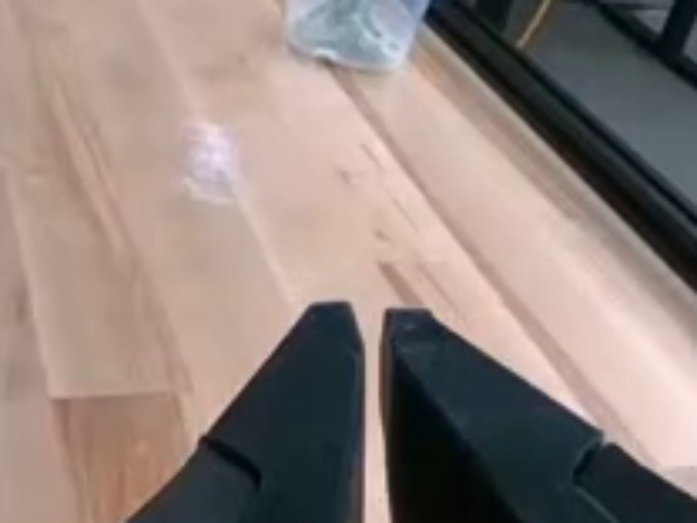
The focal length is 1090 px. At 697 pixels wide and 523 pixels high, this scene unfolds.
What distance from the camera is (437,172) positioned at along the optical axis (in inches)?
19.99

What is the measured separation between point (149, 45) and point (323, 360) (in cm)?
48.1

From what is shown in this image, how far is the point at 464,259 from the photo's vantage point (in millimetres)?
447

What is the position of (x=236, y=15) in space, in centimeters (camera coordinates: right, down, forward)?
(-6.5, -14.2, 61.2)

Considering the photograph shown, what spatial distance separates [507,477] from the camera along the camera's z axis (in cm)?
7.2

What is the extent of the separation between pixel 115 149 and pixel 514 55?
0.27 m

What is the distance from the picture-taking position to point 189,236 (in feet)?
1.35

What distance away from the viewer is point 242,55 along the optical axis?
56.8 cm

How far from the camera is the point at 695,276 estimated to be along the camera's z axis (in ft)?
1.55

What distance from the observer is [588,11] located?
3.91 m

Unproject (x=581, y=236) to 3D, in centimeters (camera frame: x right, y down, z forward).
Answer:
(10.2, -1.2, 48.8)

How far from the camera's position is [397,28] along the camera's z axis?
1.890ft

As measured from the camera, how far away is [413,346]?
97mm

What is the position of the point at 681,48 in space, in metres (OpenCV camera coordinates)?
(1.090, -0.705, 3.585)

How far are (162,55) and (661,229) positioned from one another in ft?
0.84
